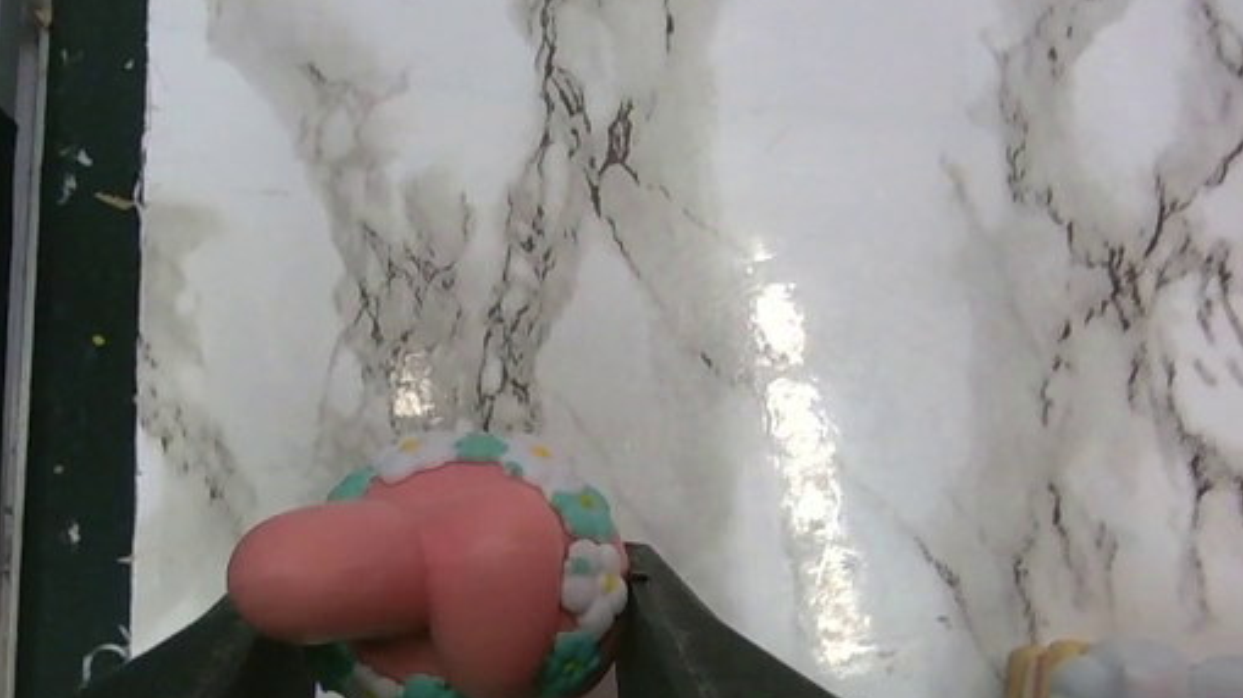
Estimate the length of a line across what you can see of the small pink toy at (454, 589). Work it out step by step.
Real size ≈ 4.2 cm
Endpoints: (317, 672), (605, 498)
Size in pixels = √((605 − 317)² + (672 − 498)²) = 336 px
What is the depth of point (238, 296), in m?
0.193
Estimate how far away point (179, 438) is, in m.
0.188
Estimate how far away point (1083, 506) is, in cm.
15.4
